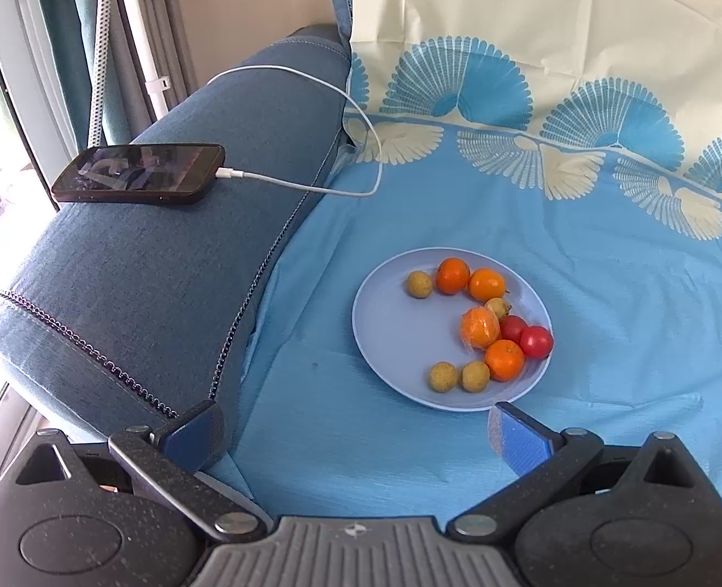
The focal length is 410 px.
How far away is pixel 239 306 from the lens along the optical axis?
35.2cm

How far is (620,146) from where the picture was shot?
0.545m

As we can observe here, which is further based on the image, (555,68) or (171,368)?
(555,68)

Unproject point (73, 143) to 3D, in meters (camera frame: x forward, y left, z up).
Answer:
(0.766, 0.705, 0.377)

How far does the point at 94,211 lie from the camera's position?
271 mm

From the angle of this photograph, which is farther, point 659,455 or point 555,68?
point 555,68

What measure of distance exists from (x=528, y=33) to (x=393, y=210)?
0.382 m

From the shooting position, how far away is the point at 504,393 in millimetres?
332

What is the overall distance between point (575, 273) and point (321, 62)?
0.470 meters

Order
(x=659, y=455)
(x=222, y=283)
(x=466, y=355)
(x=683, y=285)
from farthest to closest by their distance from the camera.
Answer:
(x=683, y=285) > (x=466, y=355) > (x=222, y=283) > (x=659, y=455)

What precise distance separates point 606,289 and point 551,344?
0.156 meters

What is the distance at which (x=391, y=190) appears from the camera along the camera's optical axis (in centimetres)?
53.9

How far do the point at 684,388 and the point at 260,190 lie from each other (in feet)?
1.580

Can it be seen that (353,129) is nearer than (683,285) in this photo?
No

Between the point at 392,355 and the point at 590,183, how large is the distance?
44.9 centimetres

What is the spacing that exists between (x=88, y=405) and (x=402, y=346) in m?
0.265

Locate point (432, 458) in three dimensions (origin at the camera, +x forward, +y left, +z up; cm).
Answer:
(29.7, -5.6, -12.9)

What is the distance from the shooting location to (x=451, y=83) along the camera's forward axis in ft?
1.930

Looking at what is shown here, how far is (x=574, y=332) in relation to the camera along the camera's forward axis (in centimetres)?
38.2

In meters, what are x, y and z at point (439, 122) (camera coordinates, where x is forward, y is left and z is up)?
(0.636, -0.132, 0.289)

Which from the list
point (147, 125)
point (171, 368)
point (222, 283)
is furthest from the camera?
point (147, 125)

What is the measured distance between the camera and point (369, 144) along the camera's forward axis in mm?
619

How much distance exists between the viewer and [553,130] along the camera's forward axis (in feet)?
1.931
